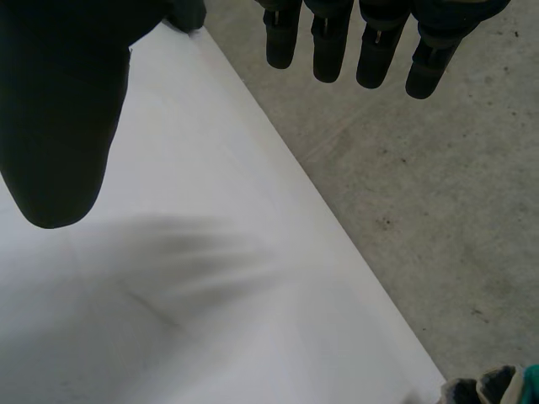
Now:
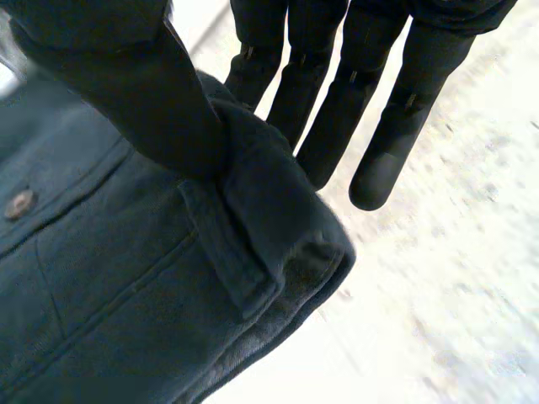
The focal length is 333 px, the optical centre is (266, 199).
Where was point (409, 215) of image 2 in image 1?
[463, 132]
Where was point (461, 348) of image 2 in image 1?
[518, 274]
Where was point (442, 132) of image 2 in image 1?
[508, 39]
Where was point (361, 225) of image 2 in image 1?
[406, 147]
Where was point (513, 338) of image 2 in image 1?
out of view
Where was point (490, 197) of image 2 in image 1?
out of view
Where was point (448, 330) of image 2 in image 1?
[503, 255]
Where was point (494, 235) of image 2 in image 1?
out of view
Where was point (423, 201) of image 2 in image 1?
[480, 117]
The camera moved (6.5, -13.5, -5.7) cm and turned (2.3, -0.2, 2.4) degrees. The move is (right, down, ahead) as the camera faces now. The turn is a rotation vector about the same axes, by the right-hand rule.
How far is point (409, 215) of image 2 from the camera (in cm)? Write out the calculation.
Same point in image 1: (463, 132)
Lens distortion: small
Without the rotation = (463, 132) rotated by (-2.3, 0.2, -2.4) degrees = (460, 138)
Disparity in y = 138 - 215 = -77 px
Pixels from centre = 138 - 199 = -61 px
Depth = (focal length * move down - pixels from centre * move ahead) / disparity = (333 * (-13.5) - (-61) * (-5.7)) / (-77) = (-4495.5 - 347.7) / (-77) = -4843.2 / (-77) = 62.9 cm
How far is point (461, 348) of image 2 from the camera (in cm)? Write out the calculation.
Same point in image 1: (518, 274)
Lens distortion: small
Without the rotation = (518, 274) rotated by (-2.3, 0.2, -2.4) degrees = (525, 278)
Disparity in y = 278 - 348 = -70 px
Pixels from centre = 278 - 199 = 79 px
Depth = (focal length * move down - pixels from centre * move ahead) / disparity = (333 * (-13.5) - 79 * (-5.7)) / (-70) = (-4495.5 - (-450.3)) / (-70) = -4045.2 / (-70) = 57.8 cm
